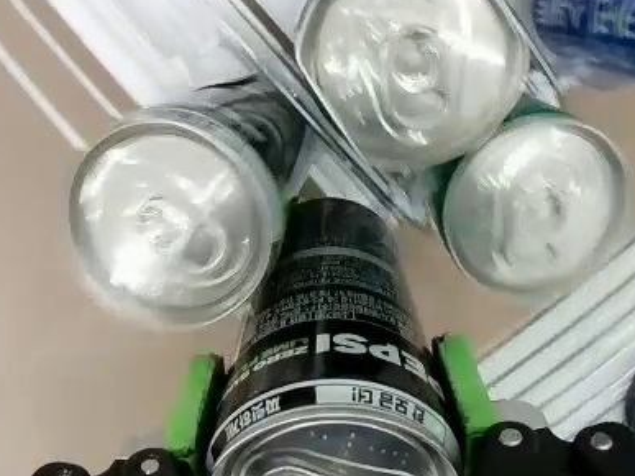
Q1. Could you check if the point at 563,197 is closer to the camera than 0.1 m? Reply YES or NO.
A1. NO

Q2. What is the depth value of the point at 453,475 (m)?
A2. 0.108 m

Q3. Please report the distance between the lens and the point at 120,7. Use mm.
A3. 249 mm

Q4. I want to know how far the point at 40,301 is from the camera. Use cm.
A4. 31.9 cm

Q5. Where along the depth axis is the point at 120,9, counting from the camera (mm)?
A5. 250 mm

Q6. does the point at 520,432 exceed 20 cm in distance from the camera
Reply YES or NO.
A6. NO

